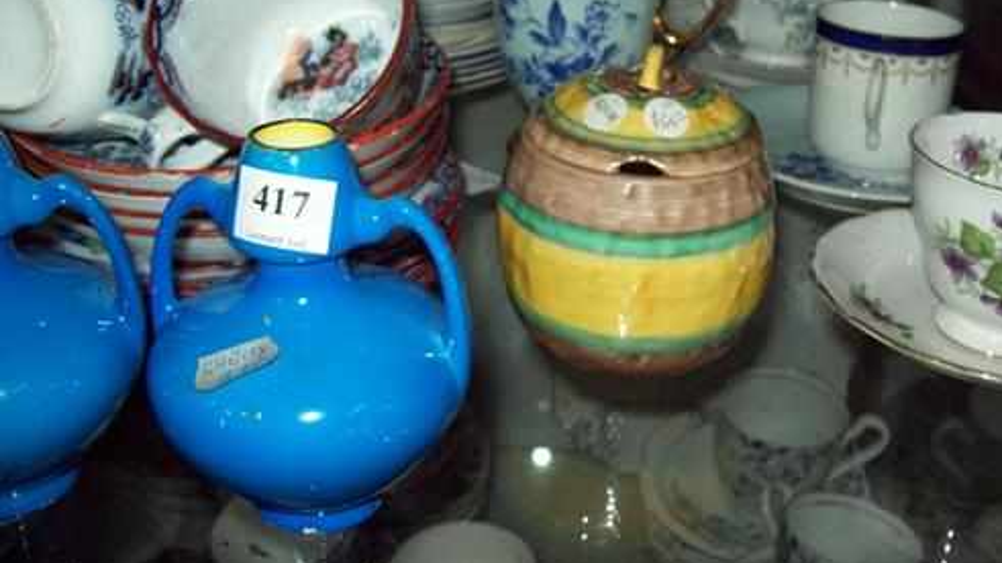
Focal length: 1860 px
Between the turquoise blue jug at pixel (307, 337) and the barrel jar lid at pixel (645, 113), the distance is 13 centimetres.
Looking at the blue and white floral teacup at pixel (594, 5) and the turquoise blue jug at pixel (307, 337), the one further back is the blue and white floral teacup.
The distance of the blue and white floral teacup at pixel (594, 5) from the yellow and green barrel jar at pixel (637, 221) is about 16 centimetres.
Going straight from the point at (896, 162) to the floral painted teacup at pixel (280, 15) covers 25 centimetres.
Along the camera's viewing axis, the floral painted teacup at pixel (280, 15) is 67 centimetres out.
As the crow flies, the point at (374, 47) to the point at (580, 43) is 11 centimetres.
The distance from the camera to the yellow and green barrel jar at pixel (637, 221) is 59 centimetres.
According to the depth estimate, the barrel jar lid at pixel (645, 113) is 61 centimetres from the camera.
